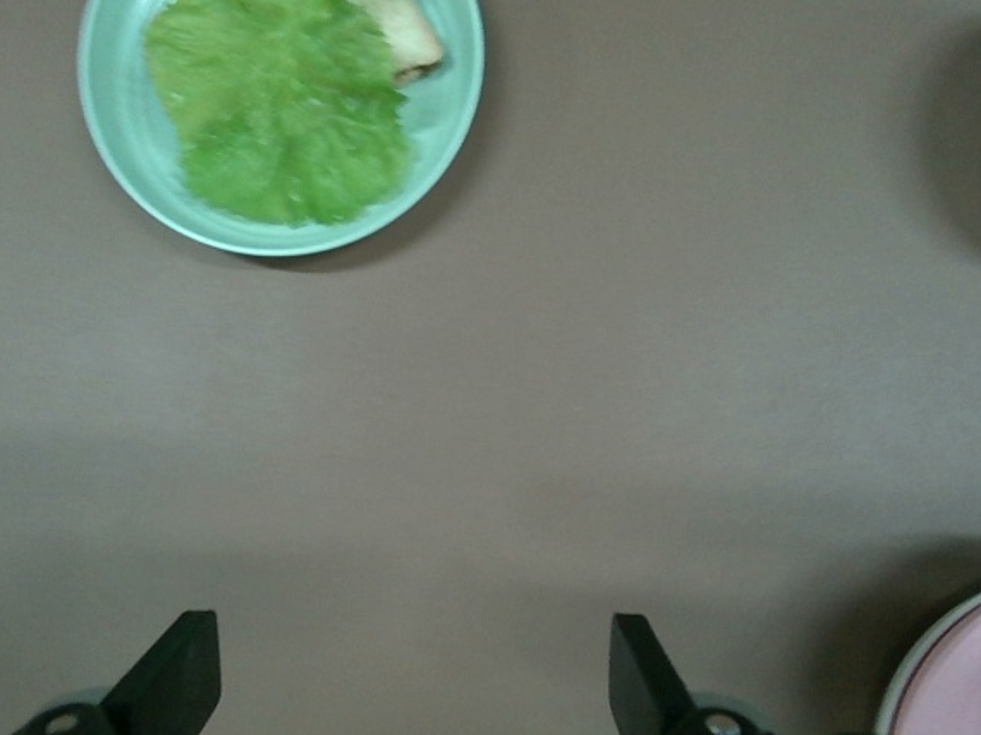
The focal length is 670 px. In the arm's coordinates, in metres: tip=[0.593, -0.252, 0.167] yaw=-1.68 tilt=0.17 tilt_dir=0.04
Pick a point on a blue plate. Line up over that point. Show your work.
Blue plate: at (131, 131)
Spot straight below the gripper: (444, 550)
Gap right in the image: about -0.153 m
Gap up in the image: about 0.213 m
Image right, in the arm's axes = (cos(yaw), sin(yaw)) = (cos(-1.68), sin(-1.68)) = (-0.109, -0.994)
Image up, in the arm's axes = (-sin(yaw), cos(yaw)) = (0.994, -0.109)
Move = gap right * image right + gap up * image up = -0.153 * (-0.109, -0.994) + 0.213 * (0.994, -0.109) = (0.228, 0.129) m
New position = tip + move = (0.593, -0.252) + (0.228, 0.129) = (0.821, -0.123) m
Distance to move = sqrt(0.228^2 + 0.129^2) = 0.262 m
Lined up before the move (within 0.02 m)? 0.262 >= 0.02, so no
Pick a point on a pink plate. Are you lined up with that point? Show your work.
Pink plate: at (940, 706)
Spot straight below the gripper: (444, 550)
Gap right in the image: about 0.216 m
Gap up in the image: about -0.064 m
Image right, in the arm's axes = (cos(yaw), sin(yaw)) = (cos(-1.68), sin(-1.68)) = (-0.109, -0.994)
Image up, in the arm's axes = (-sin(yaw), cos(yaw)) = (0.994, -0.109)
Move = gap right * image right + gap up * image up = 0.216 * (-0.109, -0.994) + (-0.064) * (0.994, -0.109) = (-0.087, -0.208) m
New position = tip + move = (0.593, -0.252) + (-0.087, -0.208) = (0.506, -0.460) m
Distance to move = sqrt((-0.087)^2 + (-0.208)^2) = 0.225 m
Lined up (within 0.02 m)? 0.225 >= 0.02, so no
